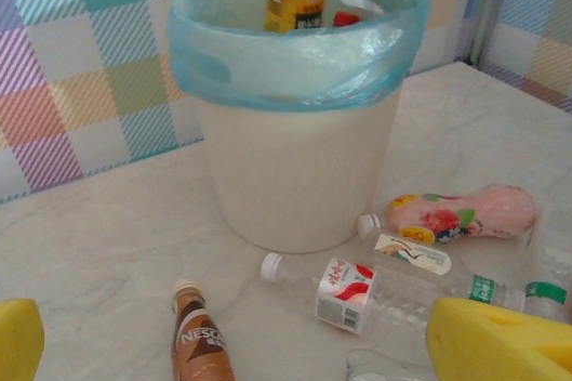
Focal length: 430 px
Input: If the robot picked up the round cream-white bin seen at (295,107) and carried it over to the brown bottle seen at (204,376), would it move up or down in the image?
Output: down
Input: Where the brown bottle is the reference, is the round cream-white bin seen at (295,107) right or left of it in the photo?
Output: right
